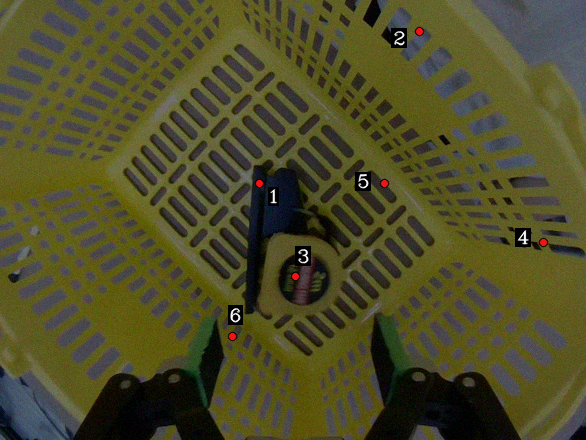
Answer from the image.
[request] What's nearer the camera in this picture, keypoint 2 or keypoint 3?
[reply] Keypoint 2 is closer to the camera.
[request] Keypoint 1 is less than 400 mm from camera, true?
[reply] Yes.
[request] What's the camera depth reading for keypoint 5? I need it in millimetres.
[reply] 275 mm from the camera.
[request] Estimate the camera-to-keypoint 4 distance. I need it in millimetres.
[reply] I'd say 147 mm.
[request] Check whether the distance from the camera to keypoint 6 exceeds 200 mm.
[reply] Yes.
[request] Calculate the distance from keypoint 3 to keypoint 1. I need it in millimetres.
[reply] Around 73 mm, point to point.
